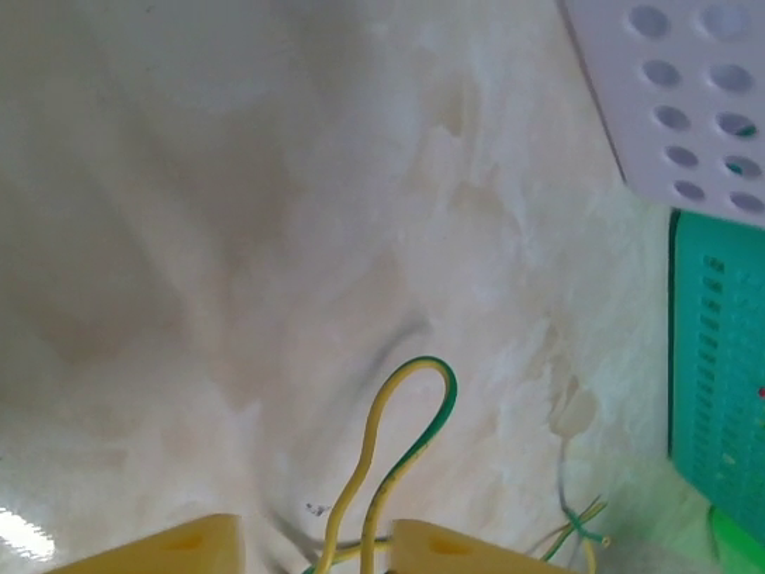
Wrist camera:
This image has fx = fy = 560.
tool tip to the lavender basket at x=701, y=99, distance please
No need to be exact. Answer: Distance from the claw tips to the lavender basket at x=701, y=99 is estimated at 132 millimeters.
